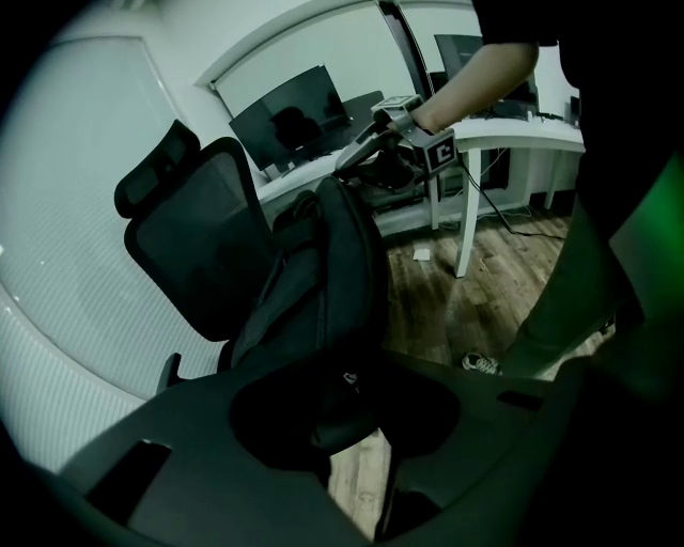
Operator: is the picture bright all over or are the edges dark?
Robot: dark around the edges
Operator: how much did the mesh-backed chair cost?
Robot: i can't tell the price of the chair from a photo.
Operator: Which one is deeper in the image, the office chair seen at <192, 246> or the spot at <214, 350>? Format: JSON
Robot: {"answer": "spot at <214, 350>"}
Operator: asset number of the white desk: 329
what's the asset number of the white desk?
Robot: the white desk's asset number is 329.
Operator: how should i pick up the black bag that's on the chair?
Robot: grip it by a strap or its top edge and lift slowly so it doesn't snag on the chair.
